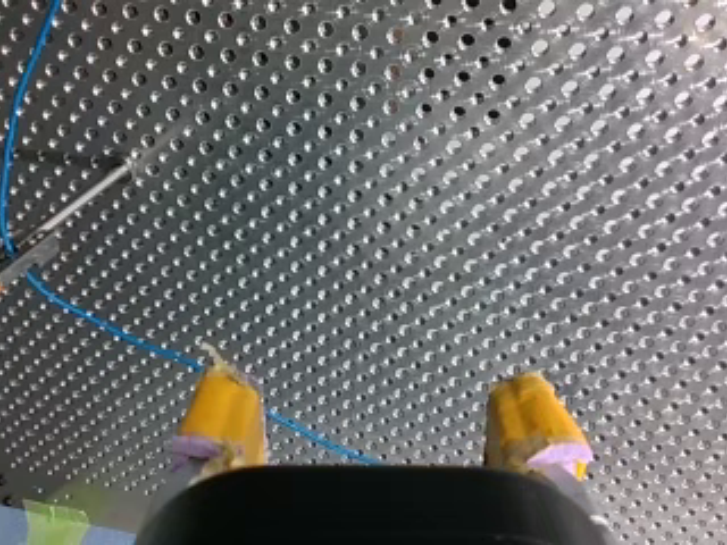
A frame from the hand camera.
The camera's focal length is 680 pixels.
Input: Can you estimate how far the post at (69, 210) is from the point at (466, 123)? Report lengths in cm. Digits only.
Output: 24.0
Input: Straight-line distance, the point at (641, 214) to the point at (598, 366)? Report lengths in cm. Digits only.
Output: 11.7
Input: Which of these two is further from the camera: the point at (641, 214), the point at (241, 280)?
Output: point at (241, 280)
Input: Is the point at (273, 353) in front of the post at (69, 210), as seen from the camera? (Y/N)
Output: N.
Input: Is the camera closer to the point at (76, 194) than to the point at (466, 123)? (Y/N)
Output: N.
